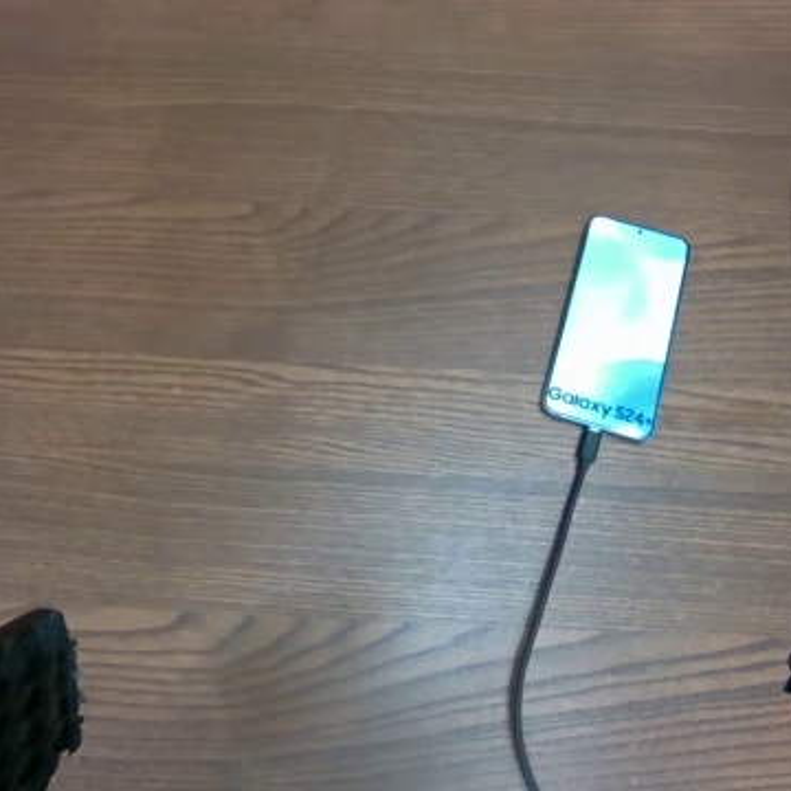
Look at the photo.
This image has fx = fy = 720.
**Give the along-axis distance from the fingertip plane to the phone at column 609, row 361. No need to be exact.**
15 inches

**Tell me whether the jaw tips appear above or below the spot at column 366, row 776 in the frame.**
Above

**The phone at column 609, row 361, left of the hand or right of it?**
Right

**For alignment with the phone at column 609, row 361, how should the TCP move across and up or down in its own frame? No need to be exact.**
5 inches right; 5 inches down

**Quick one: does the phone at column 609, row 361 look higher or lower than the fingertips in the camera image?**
Higher

